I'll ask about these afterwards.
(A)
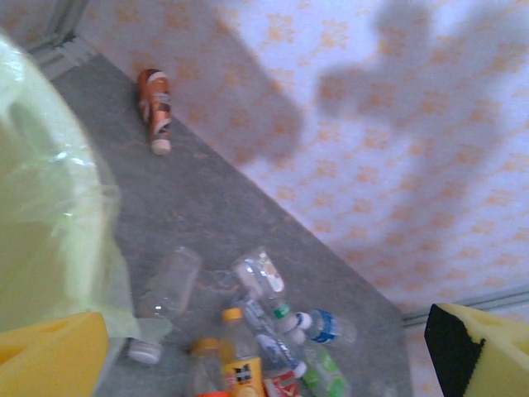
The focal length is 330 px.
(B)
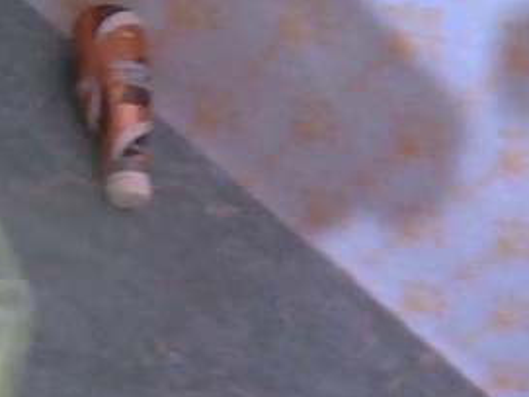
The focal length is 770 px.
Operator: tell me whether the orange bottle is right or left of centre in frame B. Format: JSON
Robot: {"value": "left"}
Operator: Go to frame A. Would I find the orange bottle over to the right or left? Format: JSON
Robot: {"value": "left"}
